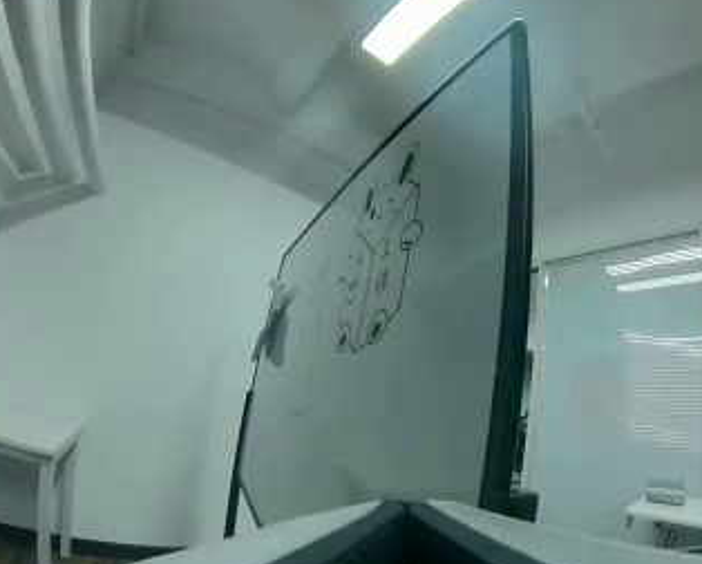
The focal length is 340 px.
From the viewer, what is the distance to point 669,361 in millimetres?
1366

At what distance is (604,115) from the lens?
2.090 metres

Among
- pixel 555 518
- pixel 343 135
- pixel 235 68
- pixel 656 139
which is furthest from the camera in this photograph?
pixel 343 135

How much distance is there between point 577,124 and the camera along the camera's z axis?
7.254 ft

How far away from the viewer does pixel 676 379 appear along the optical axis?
4.262 feet

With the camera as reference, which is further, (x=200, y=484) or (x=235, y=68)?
(x=235, y=68)

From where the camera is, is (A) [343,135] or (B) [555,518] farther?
(A) [343,135]

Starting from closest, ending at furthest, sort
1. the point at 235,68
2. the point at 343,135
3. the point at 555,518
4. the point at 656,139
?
the point at 555,518 < the point at 656,139 < the point at 235,68 < the point at 343,135

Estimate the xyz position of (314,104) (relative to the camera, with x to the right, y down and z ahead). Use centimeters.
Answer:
(-33.8, -152.9, 283.3)

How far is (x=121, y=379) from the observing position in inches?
67.43

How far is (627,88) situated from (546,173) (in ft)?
3.078

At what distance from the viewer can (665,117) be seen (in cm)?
172.6

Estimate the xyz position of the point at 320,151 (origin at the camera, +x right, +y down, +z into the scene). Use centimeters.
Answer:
(-26.2, -109.0, 280.8)

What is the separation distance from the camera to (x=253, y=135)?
2.526 m

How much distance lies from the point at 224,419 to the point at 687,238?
307.5cm

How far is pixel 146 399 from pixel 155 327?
0.413 meters

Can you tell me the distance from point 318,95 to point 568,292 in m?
2.532

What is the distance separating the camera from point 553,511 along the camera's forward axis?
61.24 inches

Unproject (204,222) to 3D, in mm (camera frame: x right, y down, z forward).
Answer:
(-934, -391, 2141)

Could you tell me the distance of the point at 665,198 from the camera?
1647 mm

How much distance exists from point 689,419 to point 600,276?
1.087 metres

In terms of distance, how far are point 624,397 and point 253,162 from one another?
2938 mm

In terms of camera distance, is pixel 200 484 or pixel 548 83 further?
pixel 548 83
